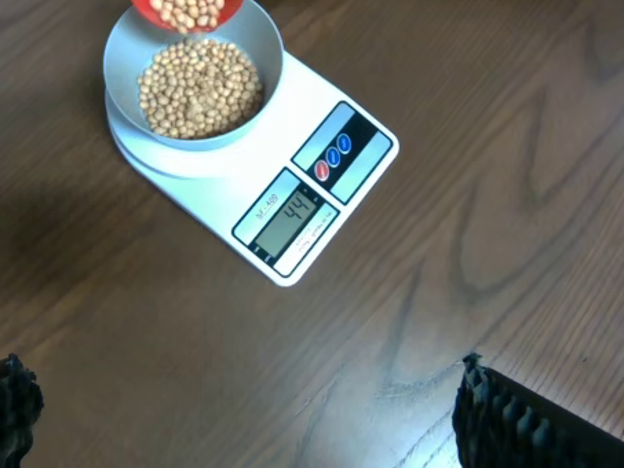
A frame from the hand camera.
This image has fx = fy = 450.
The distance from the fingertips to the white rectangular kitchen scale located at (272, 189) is 256 mm.
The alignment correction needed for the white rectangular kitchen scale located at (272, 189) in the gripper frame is 18 mm to the right and 48 mm down.
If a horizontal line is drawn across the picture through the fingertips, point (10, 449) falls below it.
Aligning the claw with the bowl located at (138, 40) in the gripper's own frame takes 79 mm to the left and 55 mm up.
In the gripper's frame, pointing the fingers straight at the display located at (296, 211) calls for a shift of 37 mm to the right and 64 mm down.
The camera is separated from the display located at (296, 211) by 342 mm.
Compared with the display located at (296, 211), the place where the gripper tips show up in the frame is lower.
